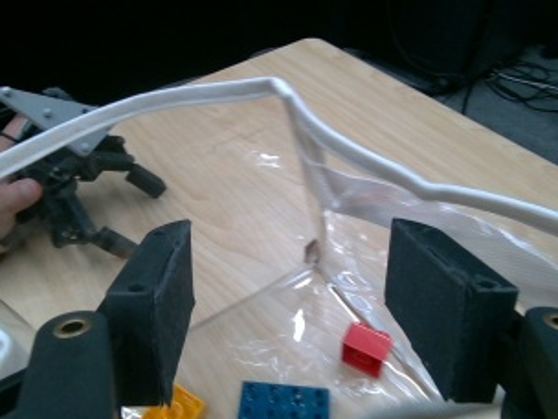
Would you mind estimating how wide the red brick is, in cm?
3.0 cm
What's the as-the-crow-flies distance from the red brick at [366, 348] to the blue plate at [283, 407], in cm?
7.1 cm
